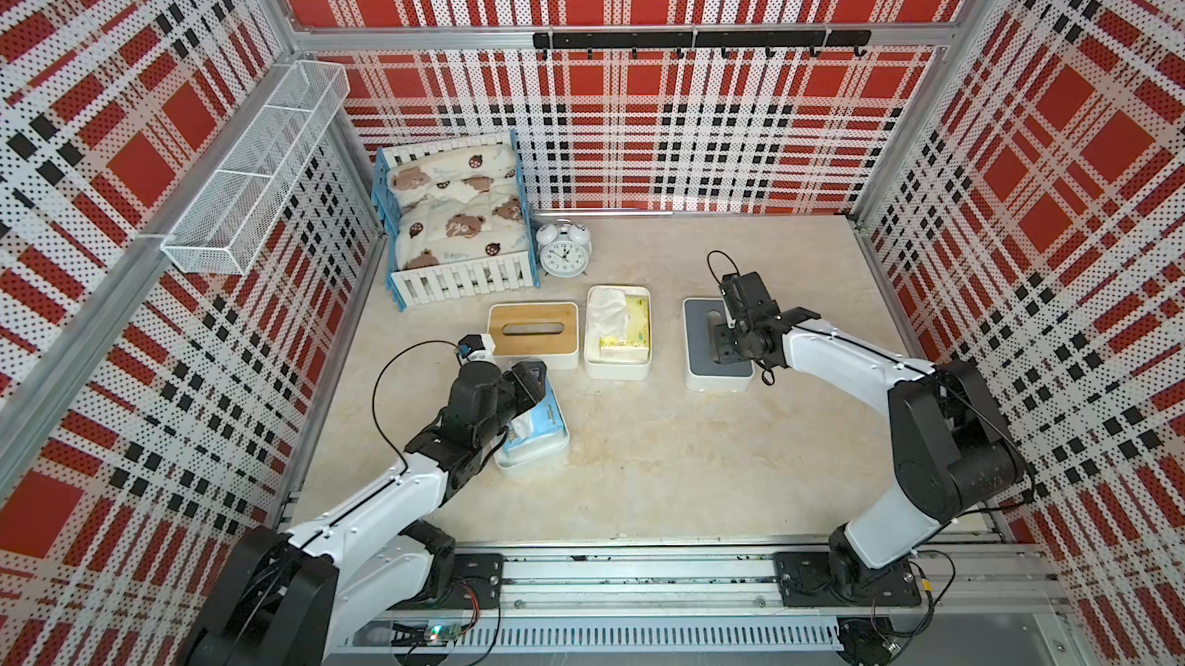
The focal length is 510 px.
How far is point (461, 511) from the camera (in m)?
0.818
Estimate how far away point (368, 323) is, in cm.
105.1
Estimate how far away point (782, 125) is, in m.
1.102
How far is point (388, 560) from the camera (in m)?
0.586
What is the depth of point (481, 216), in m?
1.109
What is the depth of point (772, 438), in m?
0.896
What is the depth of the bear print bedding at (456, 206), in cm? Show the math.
Physical size ≈ 24.0 cm
Opposite edges: (447, 153), (465, 260)
Size in pixels = √((465 - 447)² + (260 - 153)²) = 109 px
Depth = focal length × physical size / size in pixels = 510 × 24.0 / 109 = 112.3 cm
